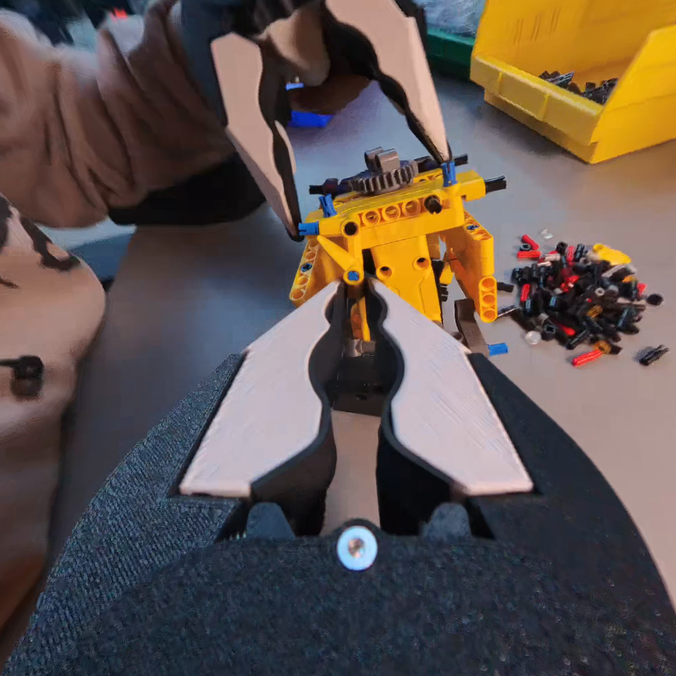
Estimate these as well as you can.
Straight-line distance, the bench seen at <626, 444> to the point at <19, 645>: 11.5 inches.
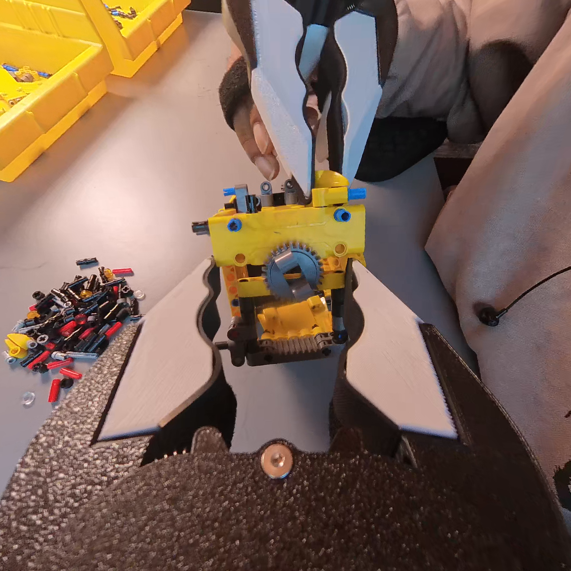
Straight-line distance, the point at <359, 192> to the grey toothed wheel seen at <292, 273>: 1.9 inches.
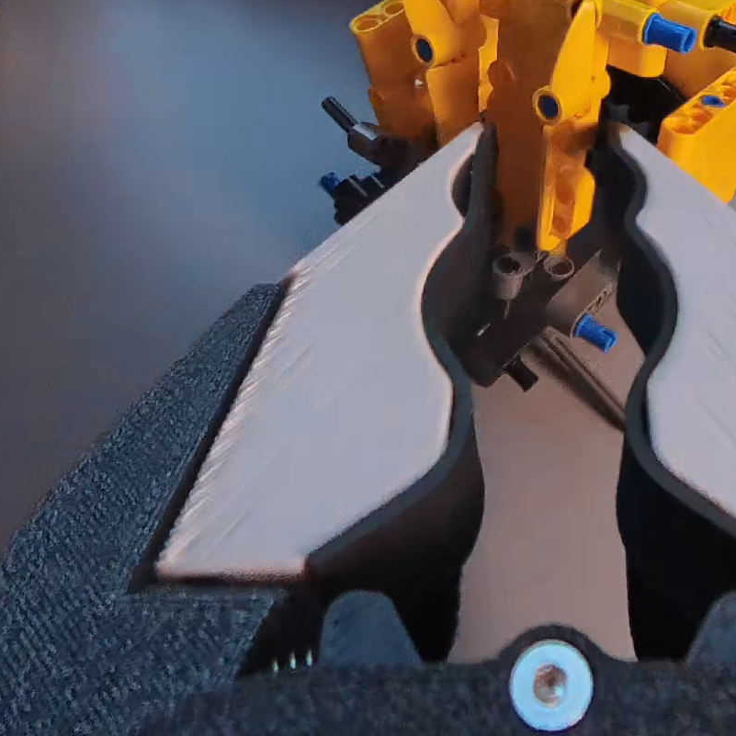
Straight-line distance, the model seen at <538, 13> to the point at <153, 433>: 3.9 inches.
